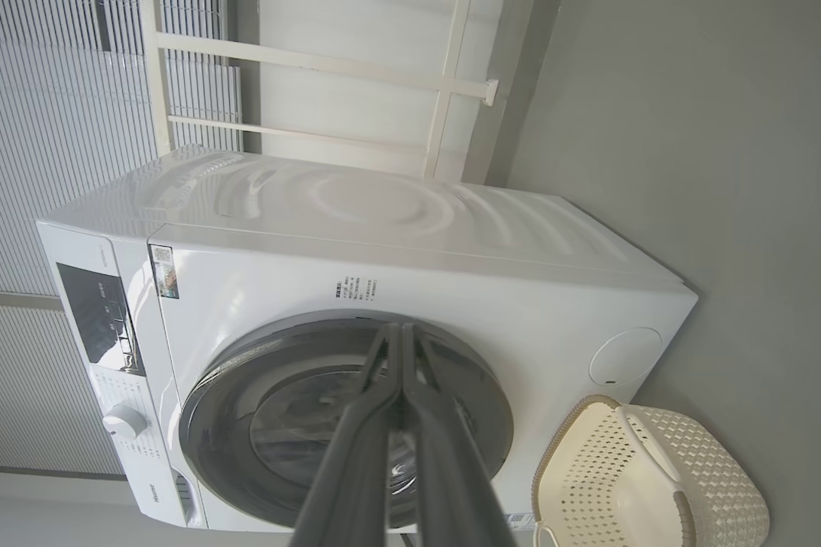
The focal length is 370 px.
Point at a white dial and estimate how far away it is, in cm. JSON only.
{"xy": [125, 422], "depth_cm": 50.7}
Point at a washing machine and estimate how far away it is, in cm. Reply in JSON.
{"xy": [240, 262], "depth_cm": 40.1}
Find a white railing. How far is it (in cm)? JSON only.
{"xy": [444, 82], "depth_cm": 102.1}
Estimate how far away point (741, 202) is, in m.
0.43
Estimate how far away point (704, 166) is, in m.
0.48
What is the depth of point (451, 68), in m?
1.01
